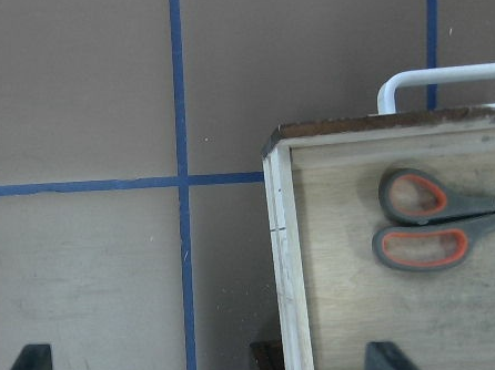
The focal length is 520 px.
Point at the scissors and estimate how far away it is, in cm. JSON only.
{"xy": [444, 221], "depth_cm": 39.0}
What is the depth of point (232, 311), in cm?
51.4
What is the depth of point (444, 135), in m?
0.345
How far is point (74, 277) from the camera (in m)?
0.515
